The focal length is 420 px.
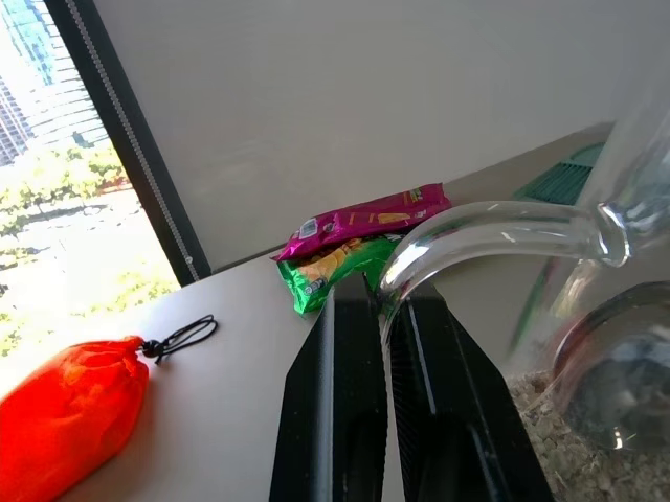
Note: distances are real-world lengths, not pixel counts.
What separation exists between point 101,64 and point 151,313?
0.348 m

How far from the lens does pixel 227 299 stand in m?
0.447

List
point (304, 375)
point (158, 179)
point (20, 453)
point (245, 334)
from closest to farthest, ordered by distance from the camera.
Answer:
point (304, 375) → point (20, 453) → point (245, 334) → point (158, 179)

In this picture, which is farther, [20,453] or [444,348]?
[20,453]

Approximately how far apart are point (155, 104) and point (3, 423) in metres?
0.447

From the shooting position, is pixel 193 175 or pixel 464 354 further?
pixel 193 175

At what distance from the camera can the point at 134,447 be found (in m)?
0.285

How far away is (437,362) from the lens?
66mm

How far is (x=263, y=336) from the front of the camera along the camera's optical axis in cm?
36.9

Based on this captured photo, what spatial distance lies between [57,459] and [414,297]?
0.278 meters

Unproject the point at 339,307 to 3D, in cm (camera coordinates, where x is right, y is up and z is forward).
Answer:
(0.1, -1.0, 7.5)

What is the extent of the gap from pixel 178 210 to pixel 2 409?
0.388 m

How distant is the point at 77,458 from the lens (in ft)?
0.833

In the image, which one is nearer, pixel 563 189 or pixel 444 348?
pixel 444 348

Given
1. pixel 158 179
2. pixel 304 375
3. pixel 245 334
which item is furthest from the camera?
pixel 158 179

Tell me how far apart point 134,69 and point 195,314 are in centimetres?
35.6

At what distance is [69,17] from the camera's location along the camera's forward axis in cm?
52.2

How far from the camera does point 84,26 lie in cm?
52.6

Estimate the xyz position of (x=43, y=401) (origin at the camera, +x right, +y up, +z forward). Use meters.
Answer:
(-0.190, -0.096, 0.265)

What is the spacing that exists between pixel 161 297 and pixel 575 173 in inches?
19.67

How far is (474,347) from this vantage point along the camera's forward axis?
0.228 ft

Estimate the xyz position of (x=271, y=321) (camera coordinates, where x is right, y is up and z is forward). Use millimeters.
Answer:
(-60, -64, 386)

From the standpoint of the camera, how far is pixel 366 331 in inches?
2.79
